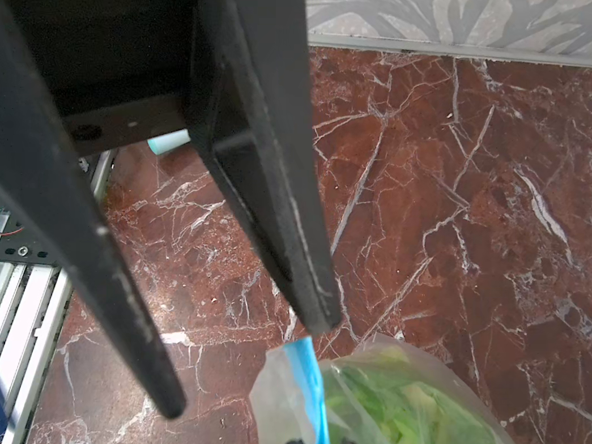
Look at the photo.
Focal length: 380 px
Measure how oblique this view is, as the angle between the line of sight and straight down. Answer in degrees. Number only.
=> 26
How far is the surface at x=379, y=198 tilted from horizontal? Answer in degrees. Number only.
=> 0
